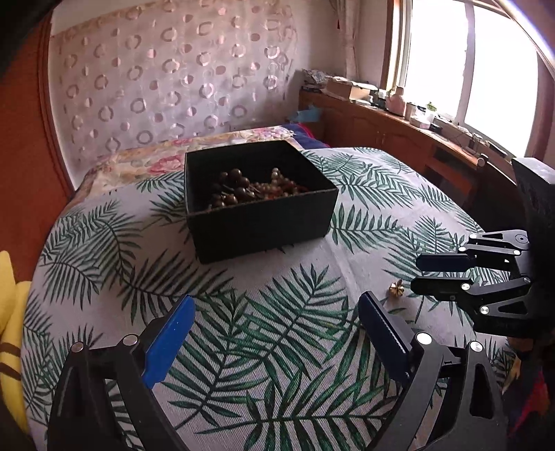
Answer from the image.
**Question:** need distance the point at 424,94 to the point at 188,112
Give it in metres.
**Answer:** 2.11

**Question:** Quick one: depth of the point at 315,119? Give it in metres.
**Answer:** 1.70

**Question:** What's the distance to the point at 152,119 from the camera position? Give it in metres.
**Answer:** 1.46

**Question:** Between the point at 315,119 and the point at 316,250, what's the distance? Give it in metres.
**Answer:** 1.86

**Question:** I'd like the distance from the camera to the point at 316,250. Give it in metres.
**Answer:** 0.20

